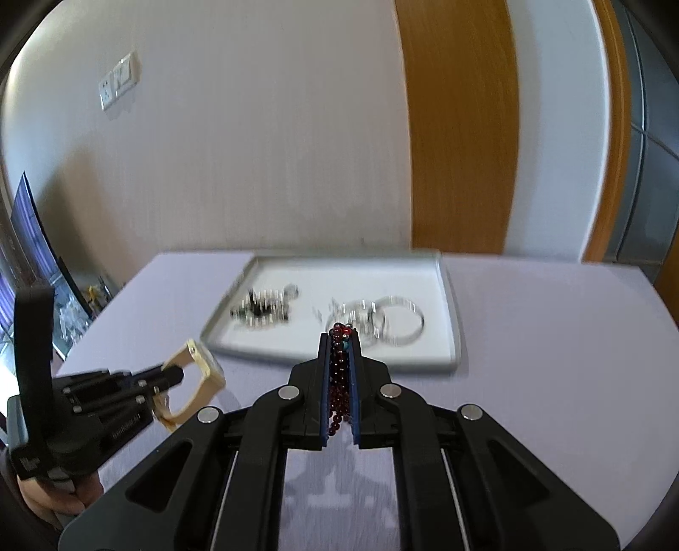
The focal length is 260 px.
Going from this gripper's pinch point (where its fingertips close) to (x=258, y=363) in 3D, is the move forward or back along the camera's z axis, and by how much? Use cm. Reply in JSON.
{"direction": "forward", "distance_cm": 15.6}

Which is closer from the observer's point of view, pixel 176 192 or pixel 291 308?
pixel 291 308

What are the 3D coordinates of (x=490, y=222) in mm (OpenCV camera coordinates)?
(243, -86, 360)

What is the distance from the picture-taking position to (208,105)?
343mm

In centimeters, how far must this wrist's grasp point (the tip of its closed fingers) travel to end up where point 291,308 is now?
23.4

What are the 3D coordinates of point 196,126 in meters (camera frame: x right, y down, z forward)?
(-0.257, -0.274, 0.370)

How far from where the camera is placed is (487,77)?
228mm

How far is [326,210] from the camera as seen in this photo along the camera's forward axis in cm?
43.4

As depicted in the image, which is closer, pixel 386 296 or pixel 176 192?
pixel 386 296

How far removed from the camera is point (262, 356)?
27.5 centimetres

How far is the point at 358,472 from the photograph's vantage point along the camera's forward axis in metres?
0.178

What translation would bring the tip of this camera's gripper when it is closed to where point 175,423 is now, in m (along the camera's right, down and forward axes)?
(-0.131, 0.081, 0.026)

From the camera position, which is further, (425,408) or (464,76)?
(464,76)

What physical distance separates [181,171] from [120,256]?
0.507 m

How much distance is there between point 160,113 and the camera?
355 mm

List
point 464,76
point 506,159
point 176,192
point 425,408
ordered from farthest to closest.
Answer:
point 176,192 > point 506,159 > point 464,76 > point 425,408

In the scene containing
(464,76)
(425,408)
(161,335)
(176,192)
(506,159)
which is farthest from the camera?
(176,192)

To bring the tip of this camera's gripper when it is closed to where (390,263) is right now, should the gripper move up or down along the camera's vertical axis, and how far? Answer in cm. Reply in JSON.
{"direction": "up", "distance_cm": 5.6}

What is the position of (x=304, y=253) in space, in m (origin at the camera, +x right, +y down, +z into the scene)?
(-0.053, -0.037, 0.415)

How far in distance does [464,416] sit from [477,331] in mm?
259

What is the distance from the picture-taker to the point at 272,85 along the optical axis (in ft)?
1.024

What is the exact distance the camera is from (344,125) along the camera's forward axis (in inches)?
13.31

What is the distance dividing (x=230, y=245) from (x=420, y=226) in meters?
0.383

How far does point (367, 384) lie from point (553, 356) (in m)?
0.293

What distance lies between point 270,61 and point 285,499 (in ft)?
1.748

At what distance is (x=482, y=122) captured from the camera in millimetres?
272

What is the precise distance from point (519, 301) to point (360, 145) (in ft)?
1.058
